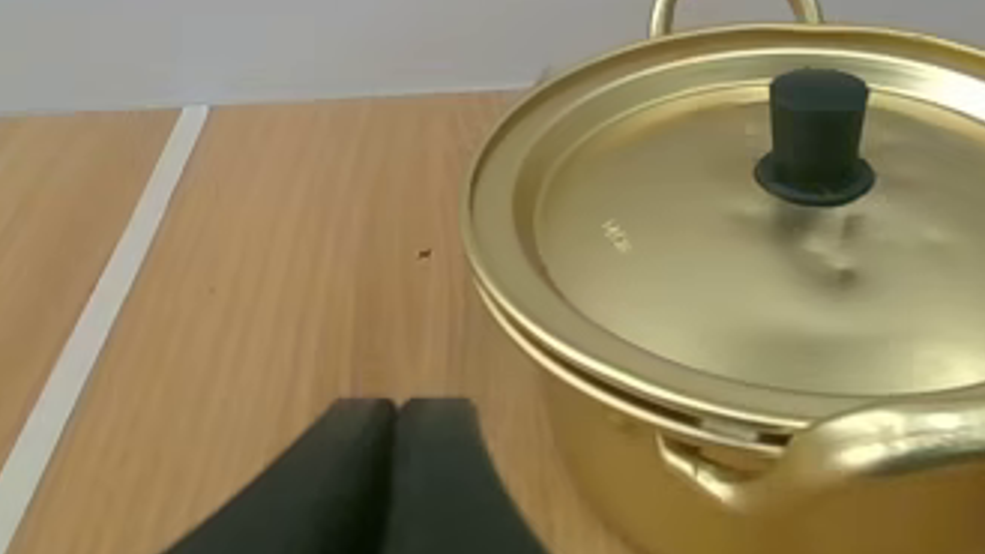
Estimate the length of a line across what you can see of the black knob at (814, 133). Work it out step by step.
True size ≈ 3.2 cm
Opposite edges: (814, 70), (814, 205)
Size in pixels = 205 − 70 = 135 px
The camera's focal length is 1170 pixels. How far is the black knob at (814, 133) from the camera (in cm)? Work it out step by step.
Depth = focal length × true size ÷ size in pixels = 1170 × 3.2 ÷ 135 = 27.7 cm
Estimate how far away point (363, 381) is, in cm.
34.2
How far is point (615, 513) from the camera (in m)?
0.28
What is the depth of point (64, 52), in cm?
48.8
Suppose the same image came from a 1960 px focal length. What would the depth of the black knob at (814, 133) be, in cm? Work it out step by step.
Depth = focal length × true size ÷ size in pixels = 1960 × 3.2 ÷ 135 = 46.5 cm
